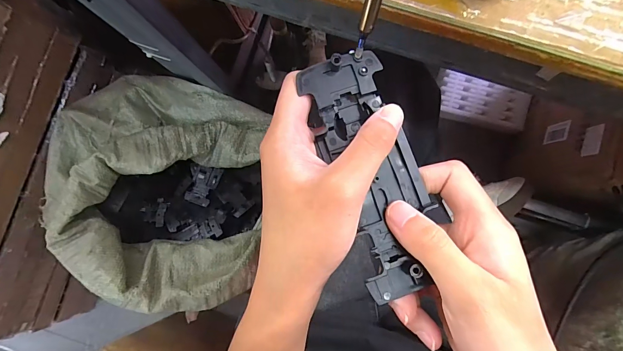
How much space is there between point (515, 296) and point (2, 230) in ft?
2.80

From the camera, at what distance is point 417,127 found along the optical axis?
0.42 metres

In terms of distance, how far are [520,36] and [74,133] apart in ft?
2.05

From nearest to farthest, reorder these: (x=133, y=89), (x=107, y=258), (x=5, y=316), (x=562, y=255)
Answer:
(x=107, y=258) → (x=133, y=89) → (x=562, y=255) → (x=5, y=316)

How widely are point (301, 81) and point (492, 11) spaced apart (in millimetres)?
108

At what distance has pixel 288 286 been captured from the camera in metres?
0.16

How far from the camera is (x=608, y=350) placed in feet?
1.42

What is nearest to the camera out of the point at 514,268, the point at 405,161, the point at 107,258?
the point at 514,268

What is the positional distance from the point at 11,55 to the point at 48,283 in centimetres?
53.7

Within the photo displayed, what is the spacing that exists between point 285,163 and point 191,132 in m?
0.45

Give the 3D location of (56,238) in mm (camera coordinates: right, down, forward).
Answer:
(-362, 90, 471)

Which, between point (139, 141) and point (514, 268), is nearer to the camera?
point (514, 268)

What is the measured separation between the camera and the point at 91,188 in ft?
1.62

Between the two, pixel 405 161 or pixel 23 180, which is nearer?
pixel 405 161

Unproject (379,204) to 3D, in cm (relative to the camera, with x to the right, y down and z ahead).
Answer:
(3.5, 1.5, 17.3)

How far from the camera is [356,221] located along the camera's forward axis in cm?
15.7

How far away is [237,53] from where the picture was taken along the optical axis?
799mm

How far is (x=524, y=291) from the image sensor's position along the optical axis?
0.475ft

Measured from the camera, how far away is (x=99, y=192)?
20.11 inches

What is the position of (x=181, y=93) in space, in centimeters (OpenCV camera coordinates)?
(-23.2, -14.6, 59.2)

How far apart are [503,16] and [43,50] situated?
75.2cm

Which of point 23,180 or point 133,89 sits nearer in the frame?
point 133,89

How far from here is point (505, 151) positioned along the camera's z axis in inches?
35.72
